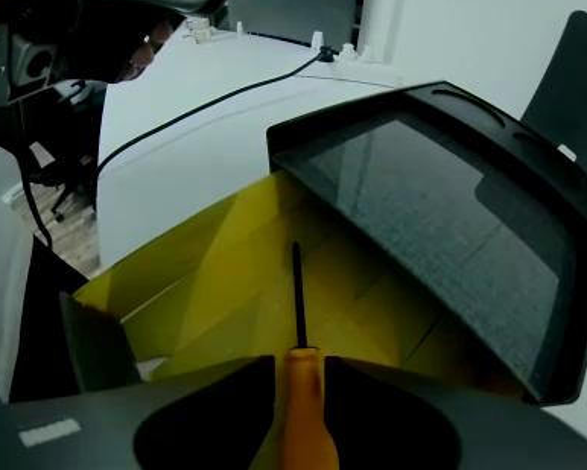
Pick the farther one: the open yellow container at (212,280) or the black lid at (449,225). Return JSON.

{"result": "open yellow container"}

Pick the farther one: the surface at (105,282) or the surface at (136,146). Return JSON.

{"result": "surface at (136,146)"}

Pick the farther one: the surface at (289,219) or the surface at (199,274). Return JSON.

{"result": "surface at (289,219)"}

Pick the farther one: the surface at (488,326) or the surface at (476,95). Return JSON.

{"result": "surface at (476,95)"}

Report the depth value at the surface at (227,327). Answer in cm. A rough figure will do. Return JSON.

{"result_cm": 14}

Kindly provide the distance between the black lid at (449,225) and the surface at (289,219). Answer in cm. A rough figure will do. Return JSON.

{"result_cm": 11}

